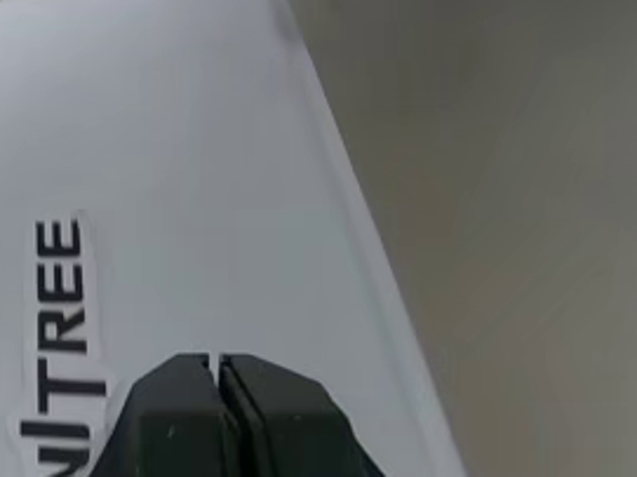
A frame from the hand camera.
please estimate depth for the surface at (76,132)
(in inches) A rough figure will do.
roughly 5 inches
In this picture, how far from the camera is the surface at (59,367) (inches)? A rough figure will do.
roughly 4 inches
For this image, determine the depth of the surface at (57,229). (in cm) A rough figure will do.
roughly 12 centimeters
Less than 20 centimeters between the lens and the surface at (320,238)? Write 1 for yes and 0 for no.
1
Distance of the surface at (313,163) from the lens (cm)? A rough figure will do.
roughly 13 centimeters
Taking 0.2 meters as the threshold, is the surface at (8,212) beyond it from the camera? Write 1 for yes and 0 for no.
0
